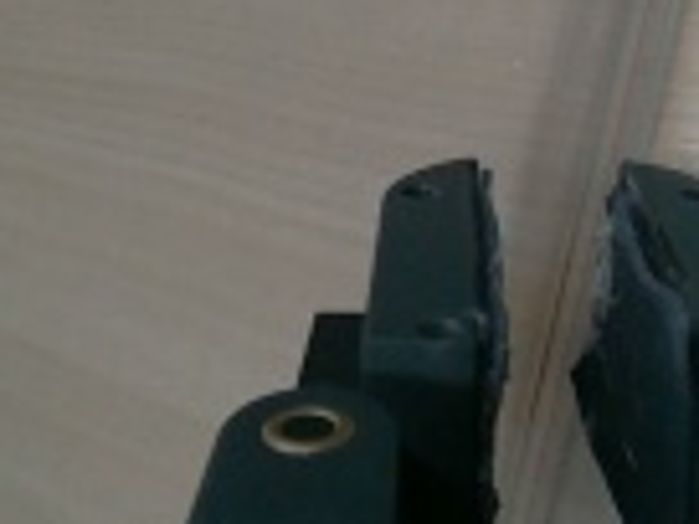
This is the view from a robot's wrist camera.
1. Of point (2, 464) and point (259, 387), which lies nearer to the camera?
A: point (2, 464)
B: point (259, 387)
B
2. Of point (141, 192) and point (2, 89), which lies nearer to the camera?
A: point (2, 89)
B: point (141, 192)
B
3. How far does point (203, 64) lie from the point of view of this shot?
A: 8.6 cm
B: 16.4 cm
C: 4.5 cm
B
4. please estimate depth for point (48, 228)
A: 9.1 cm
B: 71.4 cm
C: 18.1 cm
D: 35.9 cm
C
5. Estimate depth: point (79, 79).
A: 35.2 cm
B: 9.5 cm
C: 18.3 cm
C
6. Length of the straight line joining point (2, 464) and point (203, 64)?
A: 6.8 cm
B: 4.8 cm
A
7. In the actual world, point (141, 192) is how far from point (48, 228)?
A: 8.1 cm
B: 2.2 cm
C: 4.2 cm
B
